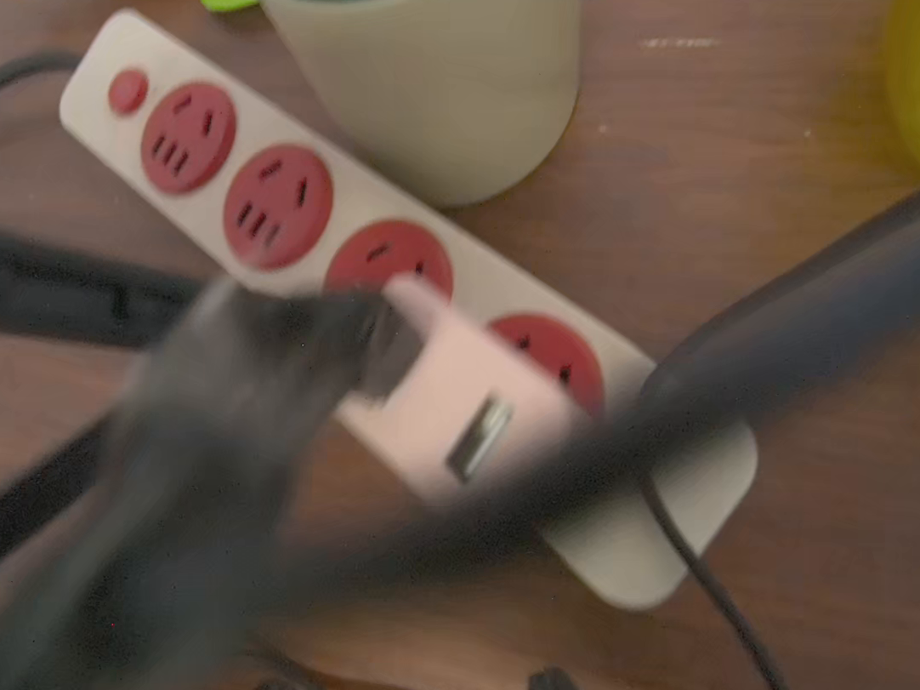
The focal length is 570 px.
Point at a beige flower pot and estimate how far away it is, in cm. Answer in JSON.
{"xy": [439, 66], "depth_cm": 14.3}
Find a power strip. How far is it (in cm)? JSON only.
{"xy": [297, 219], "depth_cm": 16.7}
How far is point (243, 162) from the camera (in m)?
0.184
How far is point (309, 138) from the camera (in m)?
0.176
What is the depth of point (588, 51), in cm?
18.9
